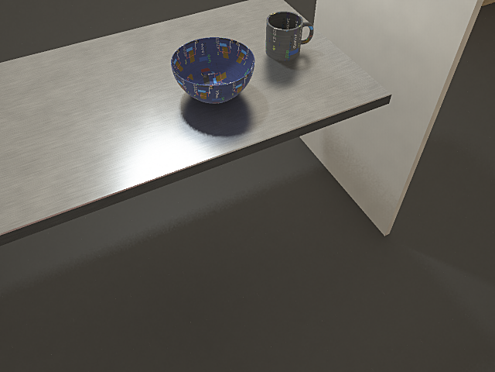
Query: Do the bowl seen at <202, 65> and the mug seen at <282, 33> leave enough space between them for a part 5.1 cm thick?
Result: Yes.
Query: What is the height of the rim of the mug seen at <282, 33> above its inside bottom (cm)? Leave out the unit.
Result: 8.0
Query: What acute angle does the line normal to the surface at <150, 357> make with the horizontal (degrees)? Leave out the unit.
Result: 90
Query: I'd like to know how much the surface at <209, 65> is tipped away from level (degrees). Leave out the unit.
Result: 51
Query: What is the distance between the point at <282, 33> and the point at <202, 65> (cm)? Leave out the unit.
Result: 20.0
